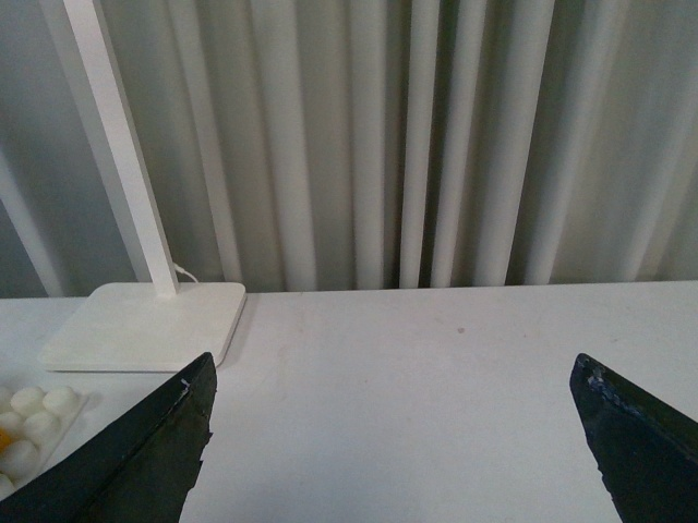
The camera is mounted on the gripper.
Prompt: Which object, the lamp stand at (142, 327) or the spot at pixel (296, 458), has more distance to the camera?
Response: lamp stand at (142, 327)

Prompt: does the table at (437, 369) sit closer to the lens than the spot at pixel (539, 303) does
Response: yes

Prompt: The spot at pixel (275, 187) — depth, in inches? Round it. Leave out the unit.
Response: 23

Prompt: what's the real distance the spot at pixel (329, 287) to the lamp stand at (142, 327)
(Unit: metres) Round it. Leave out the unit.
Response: 0.27

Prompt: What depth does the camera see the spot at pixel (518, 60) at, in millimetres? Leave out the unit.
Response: 479

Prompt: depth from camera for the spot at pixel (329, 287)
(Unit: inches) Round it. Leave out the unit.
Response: 26

